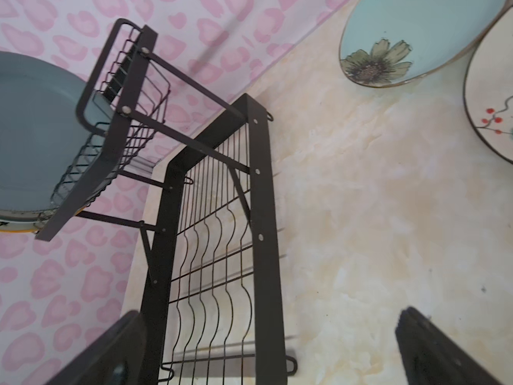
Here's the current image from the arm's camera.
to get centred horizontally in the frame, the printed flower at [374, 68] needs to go left.
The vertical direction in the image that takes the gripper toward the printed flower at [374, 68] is up.
